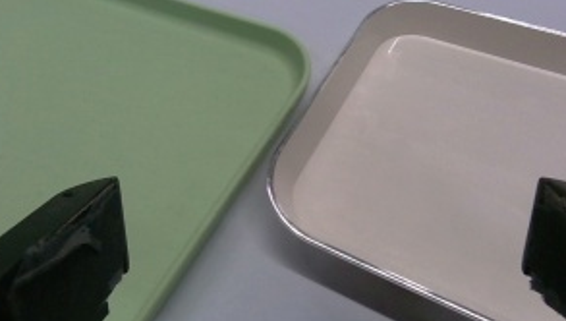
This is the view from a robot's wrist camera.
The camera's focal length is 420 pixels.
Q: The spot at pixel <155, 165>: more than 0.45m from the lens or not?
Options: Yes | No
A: No
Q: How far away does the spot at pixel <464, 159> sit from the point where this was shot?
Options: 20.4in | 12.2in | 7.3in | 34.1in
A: 7.3in
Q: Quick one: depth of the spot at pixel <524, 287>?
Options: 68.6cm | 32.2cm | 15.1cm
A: 15.1cm
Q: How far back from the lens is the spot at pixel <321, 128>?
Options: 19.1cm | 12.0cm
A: 19.1cm
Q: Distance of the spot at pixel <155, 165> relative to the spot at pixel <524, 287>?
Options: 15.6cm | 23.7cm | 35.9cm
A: 15.6cm
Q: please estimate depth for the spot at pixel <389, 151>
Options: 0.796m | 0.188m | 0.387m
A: 0.188m
